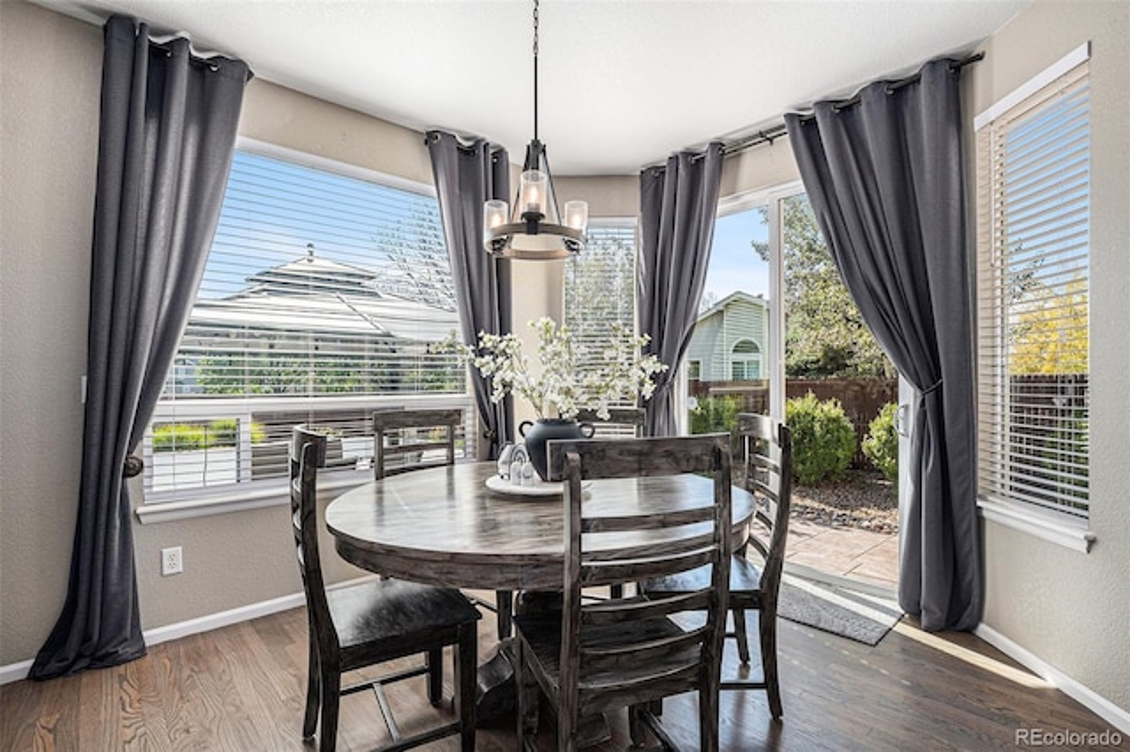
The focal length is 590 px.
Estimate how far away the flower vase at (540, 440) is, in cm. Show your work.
Edge pixels: (518, 431), (594, 431)
Real size ≈ 28.4 cm
Size in pixels = 594 − 518 = 76 px
Depth = focal length × real size ÷ size in pixels = 590 × 28.4 ÷ 76 = 220.5 cm
